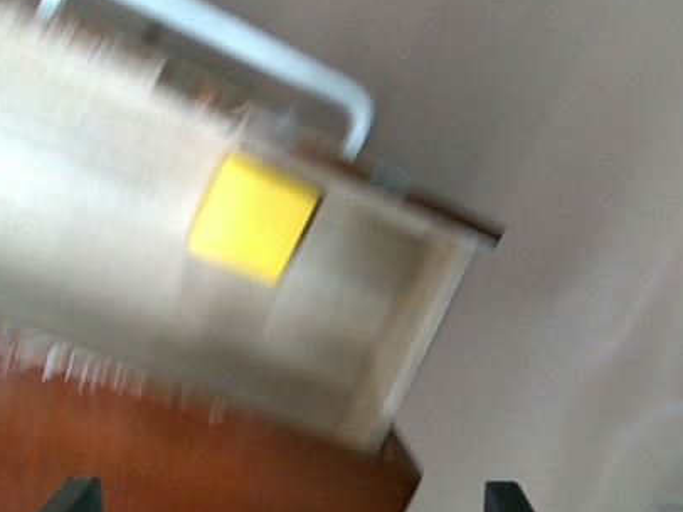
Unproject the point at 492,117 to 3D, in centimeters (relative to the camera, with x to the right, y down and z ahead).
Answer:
(11.8, -10.9, 51.8)

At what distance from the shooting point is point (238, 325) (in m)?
0.453

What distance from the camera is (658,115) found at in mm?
551

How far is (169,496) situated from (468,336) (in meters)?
0.320

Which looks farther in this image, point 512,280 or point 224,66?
point 512,280

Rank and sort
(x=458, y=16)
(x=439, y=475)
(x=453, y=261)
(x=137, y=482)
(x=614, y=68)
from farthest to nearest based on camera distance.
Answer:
(x=439, y=475)
(x=614, y=68)
(x=458, y=16)
(x=453, y=261)
(x=137, y=482)

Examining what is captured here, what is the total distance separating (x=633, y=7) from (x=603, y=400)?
0.339m

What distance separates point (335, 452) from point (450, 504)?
31.7cm

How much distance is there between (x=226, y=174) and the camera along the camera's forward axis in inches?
14.62

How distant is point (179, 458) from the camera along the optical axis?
0.981 ft

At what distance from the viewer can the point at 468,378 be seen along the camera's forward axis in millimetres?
565

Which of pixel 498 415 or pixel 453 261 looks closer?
pixel 453 261

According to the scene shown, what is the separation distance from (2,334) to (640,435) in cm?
57.1

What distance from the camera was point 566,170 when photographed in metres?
0.543

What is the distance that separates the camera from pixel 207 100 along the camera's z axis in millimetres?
309

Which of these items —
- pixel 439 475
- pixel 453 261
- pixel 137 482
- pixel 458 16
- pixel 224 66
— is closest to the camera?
pixel 137 482

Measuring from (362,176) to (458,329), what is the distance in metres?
0.259

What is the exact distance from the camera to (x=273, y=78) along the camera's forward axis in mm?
472

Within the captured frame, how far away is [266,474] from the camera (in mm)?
312

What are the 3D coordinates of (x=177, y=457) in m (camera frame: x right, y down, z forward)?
(-0.076, 0.093, 0.298)

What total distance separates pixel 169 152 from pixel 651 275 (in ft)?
1.404

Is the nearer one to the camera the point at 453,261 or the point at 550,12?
the point at 453,261

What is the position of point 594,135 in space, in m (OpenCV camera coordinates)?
(0.207, -0.098, 0.542)
